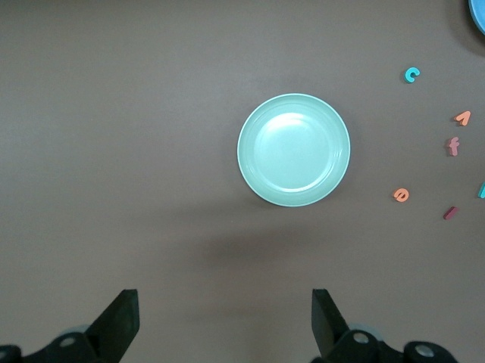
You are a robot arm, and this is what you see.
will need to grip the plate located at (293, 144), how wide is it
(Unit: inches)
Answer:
7.7
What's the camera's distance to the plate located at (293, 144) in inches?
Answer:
20.8
